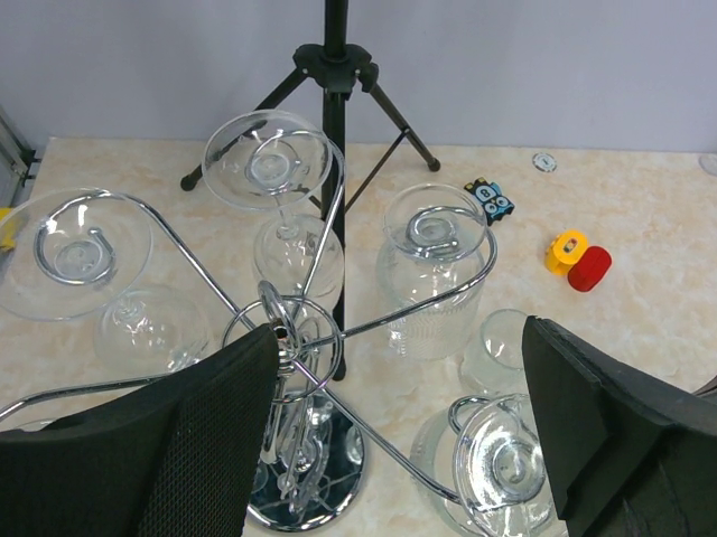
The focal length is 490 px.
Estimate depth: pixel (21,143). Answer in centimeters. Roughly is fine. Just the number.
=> 71
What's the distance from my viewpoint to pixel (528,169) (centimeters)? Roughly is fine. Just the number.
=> 75
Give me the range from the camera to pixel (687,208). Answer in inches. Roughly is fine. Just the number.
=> 29
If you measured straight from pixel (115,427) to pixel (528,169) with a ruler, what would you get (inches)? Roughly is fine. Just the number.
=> 30
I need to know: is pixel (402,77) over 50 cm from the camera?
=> Yes
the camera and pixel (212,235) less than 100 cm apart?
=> Yes
